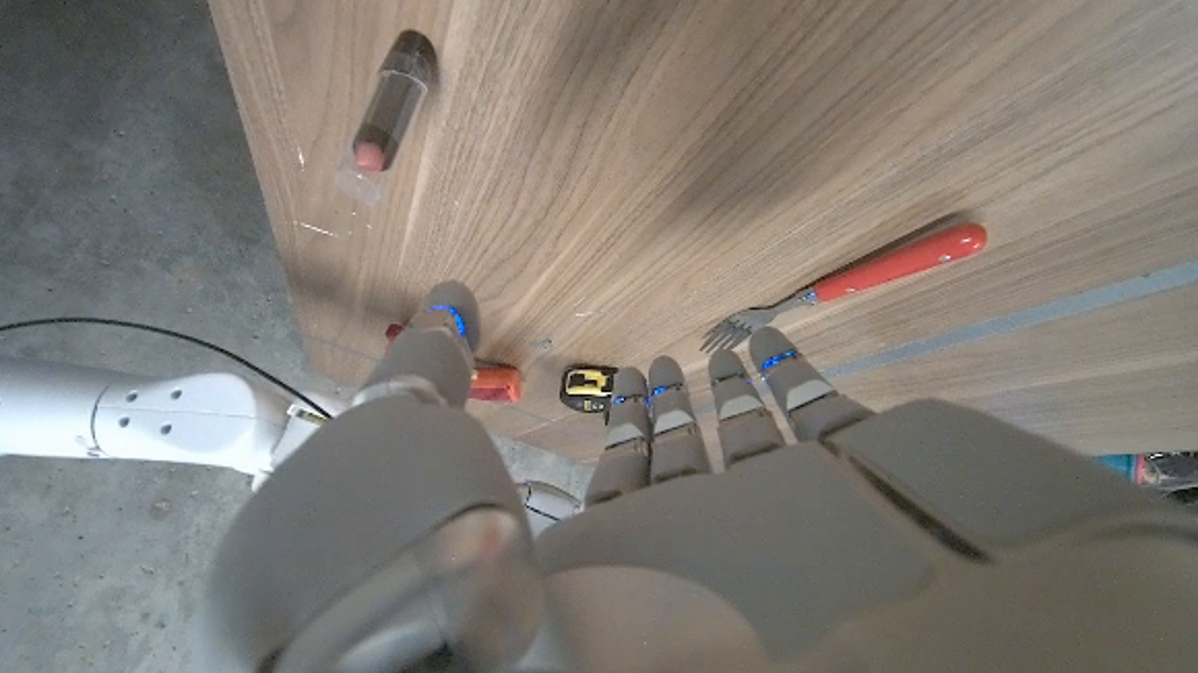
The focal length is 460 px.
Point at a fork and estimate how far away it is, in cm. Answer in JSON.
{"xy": [957, 242], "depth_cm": 21.8}
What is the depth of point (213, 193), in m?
0.82
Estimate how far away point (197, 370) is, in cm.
75.7
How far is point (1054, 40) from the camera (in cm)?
15.5
